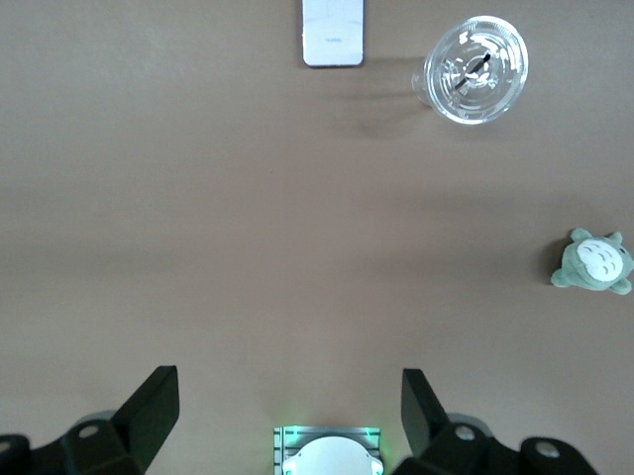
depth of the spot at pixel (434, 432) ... 0.112 m.
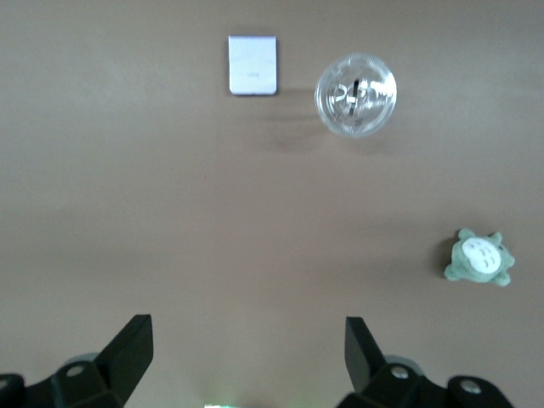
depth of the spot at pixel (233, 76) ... 0.519 m.
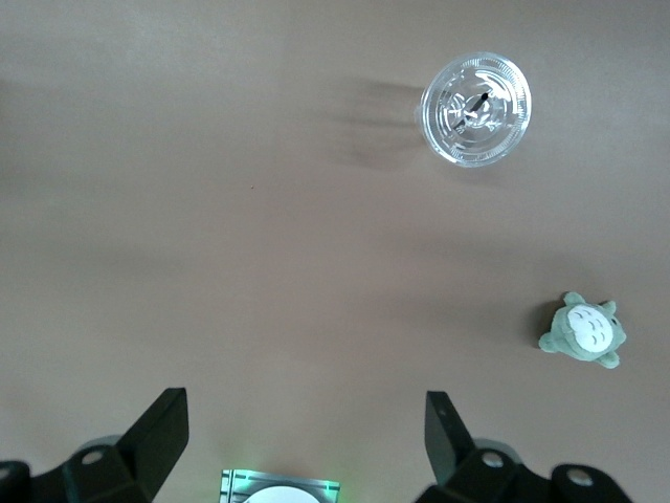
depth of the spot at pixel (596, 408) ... 0.631 m.
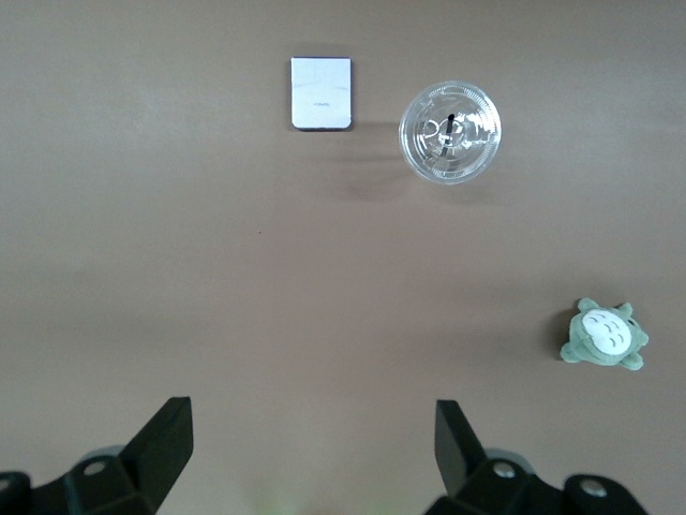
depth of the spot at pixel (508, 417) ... 0.621 m.
